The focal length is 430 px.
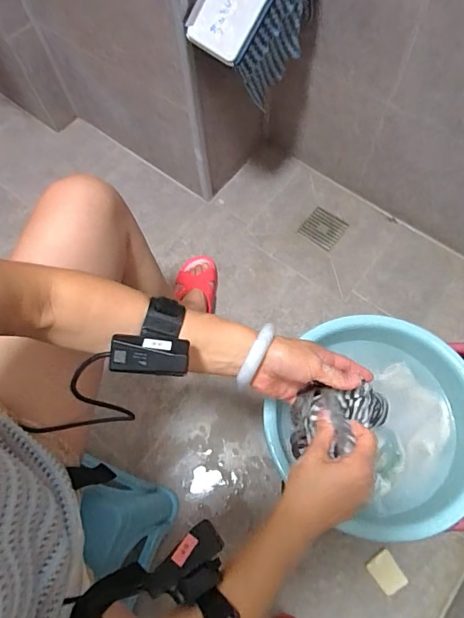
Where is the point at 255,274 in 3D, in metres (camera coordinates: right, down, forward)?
(0.056, -0.082, 1.034)

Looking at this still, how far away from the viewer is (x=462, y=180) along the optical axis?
0.870 metres

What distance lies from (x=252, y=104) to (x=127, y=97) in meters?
0.310

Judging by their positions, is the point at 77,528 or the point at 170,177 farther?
the point at 170,177

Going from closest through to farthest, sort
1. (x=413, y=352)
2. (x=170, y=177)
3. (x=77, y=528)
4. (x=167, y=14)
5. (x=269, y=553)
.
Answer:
1. (x=269, y=553)
2. (x=77, y=528)
3. (x=413, y=352)
4. (x=167, y=14)
5. (x=170, y=177)

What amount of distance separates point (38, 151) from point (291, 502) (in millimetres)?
1126

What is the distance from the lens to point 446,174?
34.81 inches

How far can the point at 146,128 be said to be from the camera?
101.7 cm

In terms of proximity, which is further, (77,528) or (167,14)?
(167,14)

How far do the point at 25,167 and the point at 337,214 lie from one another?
0.824 metres

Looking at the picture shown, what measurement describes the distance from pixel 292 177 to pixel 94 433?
781 millimetres

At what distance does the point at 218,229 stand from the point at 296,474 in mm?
758

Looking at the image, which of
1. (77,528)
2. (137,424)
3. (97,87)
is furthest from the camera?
(97,87)

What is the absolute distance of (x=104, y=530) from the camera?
62.7cm

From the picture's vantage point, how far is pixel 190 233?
1072 millimetres

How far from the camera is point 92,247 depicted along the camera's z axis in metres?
0.556

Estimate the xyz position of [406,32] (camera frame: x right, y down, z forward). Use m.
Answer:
(0.300, -0.476, 0.748)

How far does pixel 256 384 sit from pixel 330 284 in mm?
636

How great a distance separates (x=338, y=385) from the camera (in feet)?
1.482

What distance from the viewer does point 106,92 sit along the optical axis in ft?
3.300

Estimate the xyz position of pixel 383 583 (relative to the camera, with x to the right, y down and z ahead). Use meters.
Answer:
(0.268, 0.484, 0.766)

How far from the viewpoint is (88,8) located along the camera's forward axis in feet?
2.623

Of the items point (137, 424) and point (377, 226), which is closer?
point (137, 424)
